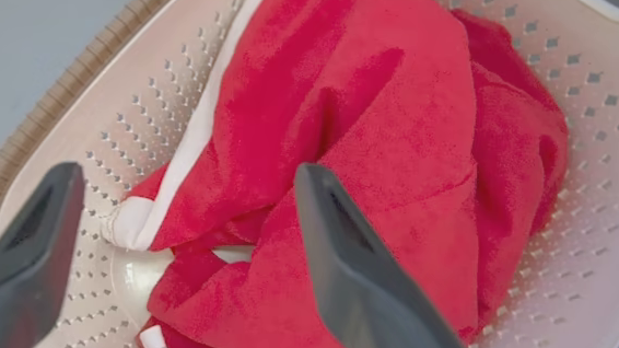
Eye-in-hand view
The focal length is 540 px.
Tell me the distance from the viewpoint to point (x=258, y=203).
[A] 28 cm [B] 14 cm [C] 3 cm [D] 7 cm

[A]

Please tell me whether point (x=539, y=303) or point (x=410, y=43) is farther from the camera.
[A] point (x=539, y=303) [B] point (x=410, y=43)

[A]

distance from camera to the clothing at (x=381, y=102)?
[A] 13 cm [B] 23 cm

[B]

